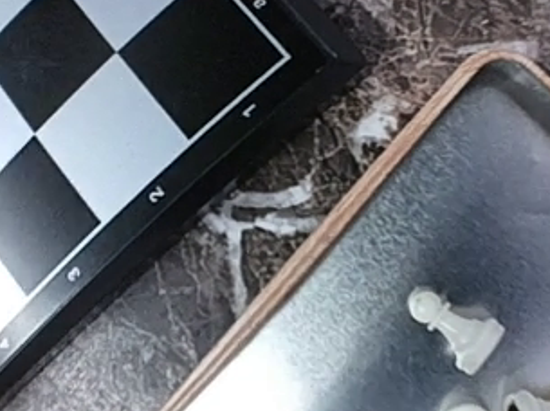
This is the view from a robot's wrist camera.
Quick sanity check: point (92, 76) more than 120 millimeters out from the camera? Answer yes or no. Yes
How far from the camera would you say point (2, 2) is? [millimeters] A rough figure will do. 161 millimeters from the camera.
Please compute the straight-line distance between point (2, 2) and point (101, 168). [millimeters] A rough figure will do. approx 59 millimeters
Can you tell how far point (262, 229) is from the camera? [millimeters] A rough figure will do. Close to 169 millimeters.
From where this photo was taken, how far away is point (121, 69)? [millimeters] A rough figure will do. About 156 millimeters from the camera.
